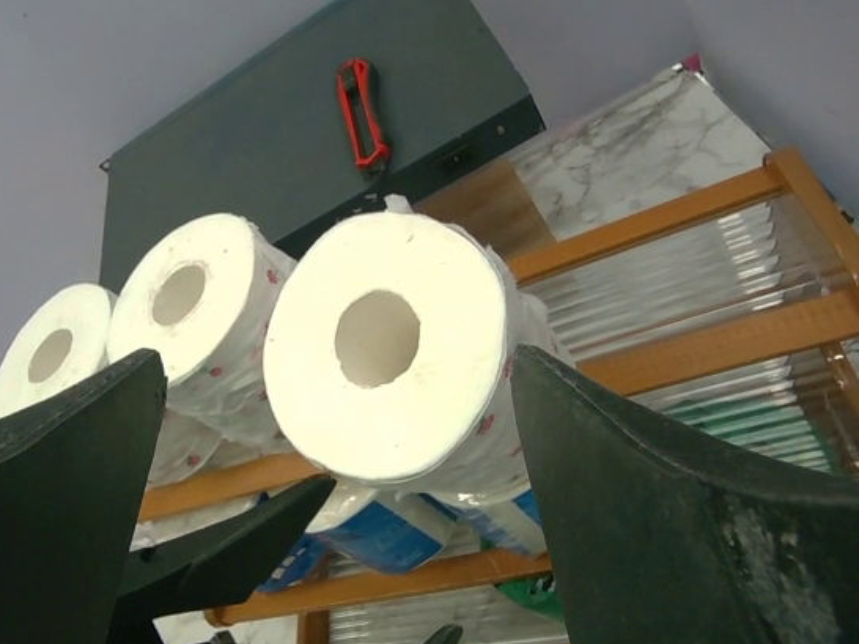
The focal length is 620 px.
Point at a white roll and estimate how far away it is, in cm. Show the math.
Location: (195, 301)
Endpoints: (196, 417), (203, 217)
Apparent span = √((203 - 196)² + (417 - 217)²) = 200 px
Actual span ≈ 11.5 cm
Distance = focal length × actual span / apparent span = 620 × 11.5 / 200 = 35.6 cm
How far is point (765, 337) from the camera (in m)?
0.285
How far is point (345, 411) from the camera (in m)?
0.243
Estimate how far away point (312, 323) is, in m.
0.264
